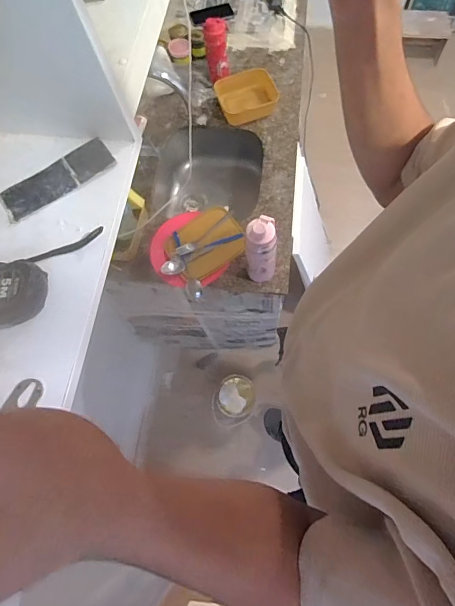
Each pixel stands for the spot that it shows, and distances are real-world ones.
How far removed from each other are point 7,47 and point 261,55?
52.12 inches

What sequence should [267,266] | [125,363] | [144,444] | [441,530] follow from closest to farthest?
[441,530] < [267,266] < [144,444] < [125,363]

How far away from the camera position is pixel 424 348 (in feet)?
0.83

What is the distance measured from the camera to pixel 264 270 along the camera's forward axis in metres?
1.05

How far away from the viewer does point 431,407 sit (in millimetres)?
231

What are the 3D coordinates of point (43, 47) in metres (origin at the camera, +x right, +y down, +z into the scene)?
(-0.200, -0.278, 0.414)

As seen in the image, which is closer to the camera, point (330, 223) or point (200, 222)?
point (200, 222)

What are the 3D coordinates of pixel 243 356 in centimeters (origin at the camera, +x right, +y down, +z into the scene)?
(9.2, 25.8, 205.5)

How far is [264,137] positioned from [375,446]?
1.23 metres

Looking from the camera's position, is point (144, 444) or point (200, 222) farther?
point (144, 444)

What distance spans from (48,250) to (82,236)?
44mm

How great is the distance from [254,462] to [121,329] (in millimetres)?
919

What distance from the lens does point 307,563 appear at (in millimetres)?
312

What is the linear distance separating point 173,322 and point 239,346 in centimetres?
44.7

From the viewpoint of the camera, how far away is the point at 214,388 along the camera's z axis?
2.11 metres

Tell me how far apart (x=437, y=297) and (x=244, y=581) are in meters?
0.23

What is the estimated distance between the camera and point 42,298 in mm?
477

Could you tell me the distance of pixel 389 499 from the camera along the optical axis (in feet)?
0.85

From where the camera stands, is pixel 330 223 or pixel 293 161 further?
pixel 330 223

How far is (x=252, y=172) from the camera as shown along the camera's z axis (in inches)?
59.34

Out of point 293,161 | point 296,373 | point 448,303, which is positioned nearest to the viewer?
point 448,303

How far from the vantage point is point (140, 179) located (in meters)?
1.27

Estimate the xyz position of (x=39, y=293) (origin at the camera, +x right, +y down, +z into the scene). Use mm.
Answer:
(-214, -14, 476)
